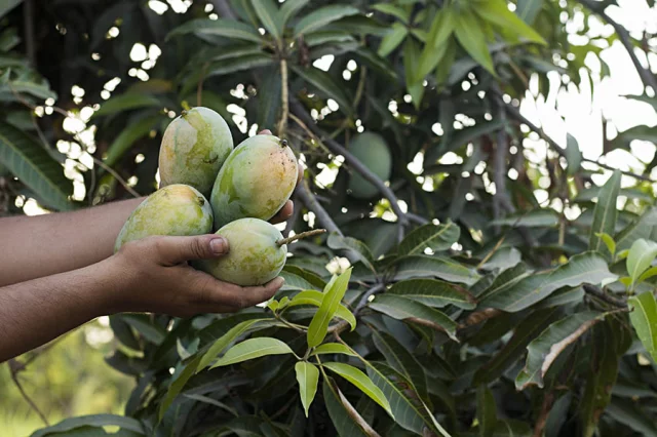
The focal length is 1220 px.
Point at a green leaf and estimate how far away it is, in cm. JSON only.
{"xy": [547, 283], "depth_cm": 150.1}
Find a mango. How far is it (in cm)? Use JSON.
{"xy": [168, 214], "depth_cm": 115.8}
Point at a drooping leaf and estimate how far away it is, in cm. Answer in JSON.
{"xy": [553, 346], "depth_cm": 145.3}
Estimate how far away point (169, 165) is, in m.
1.22
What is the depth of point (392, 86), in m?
2.02
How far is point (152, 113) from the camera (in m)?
1.98
